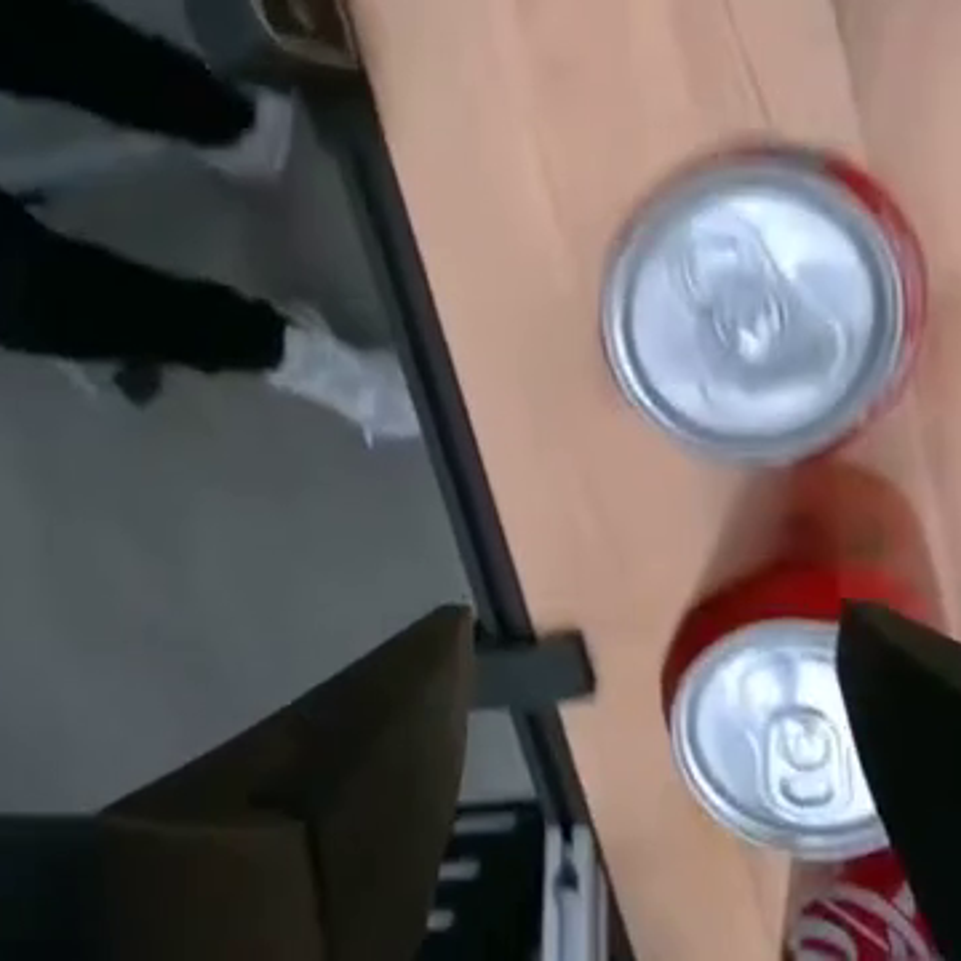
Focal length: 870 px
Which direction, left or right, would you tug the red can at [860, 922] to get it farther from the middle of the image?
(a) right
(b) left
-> a
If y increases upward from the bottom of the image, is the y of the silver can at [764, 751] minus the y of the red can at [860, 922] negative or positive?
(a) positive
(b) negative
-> a
